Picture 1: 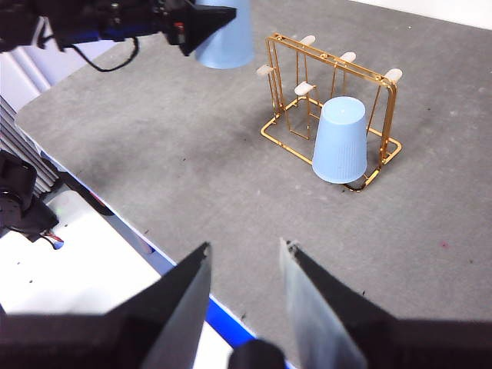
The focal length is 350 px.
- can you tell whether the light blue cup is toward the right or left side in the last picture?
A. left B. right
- B. right
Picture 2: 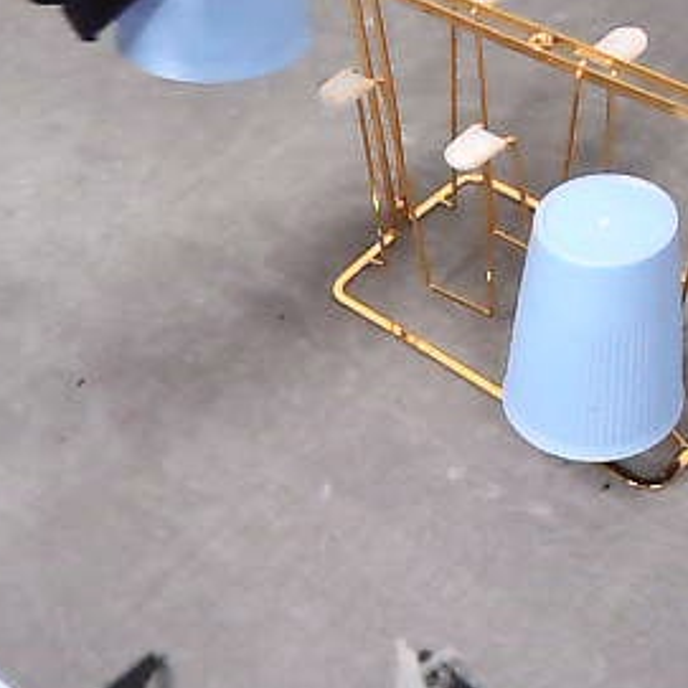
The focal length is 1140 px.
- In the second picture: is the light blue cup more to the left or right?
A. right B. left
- A. right
